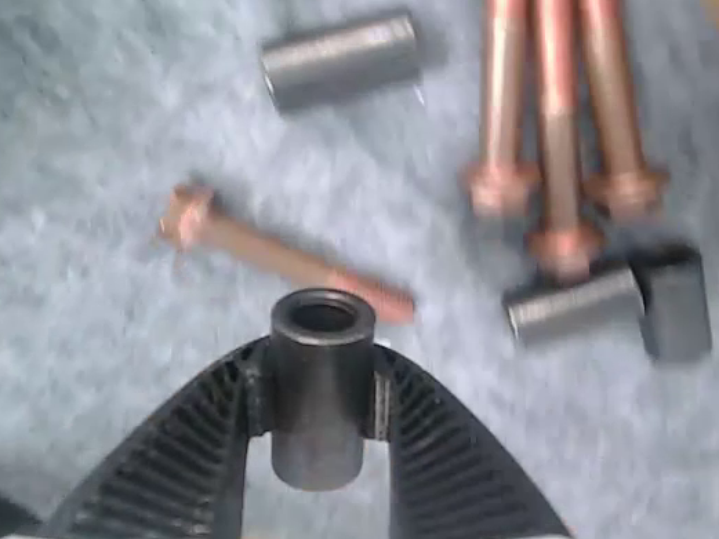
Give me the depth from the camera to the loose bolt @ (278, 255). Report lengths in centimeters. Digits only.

18.3

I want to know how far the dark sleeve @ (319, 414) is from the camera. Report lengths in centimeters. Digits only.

11.4

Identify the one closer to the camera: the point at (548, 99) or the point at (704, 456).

point at (548, 99)

